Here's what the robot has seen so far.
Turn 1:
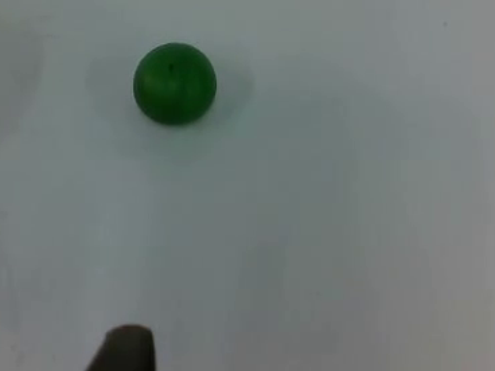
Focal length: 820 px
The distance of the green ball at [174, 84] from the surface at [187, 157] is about 4.3 cm.
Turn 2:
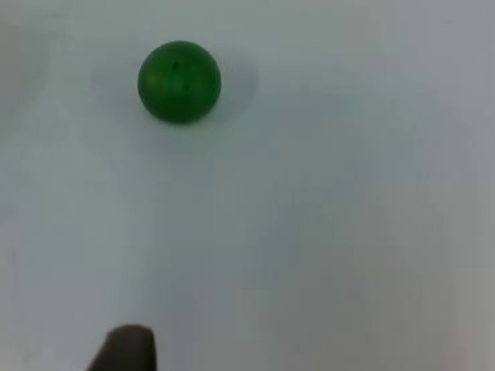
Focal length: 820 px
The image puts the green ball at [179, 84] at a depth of 42.0 cm.
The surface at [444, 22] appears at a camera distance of 47.8 cm.
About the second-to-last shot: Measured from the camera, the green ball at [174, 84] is 41.9 cm away.
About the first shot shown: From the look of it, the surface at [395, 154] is 44.3 cm from the camera.
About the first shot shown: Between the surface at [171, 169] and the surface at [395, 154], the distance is 12.0 cm.
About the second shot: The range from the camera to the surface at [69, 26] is 47.5 cm.
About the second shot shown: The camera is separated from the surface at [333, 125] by 44.8 cm.
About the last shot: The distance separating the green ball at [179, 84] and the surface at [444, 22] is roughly 16.3 cm.
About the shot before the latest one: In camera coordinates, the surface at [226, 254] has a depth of 41.7 cm.
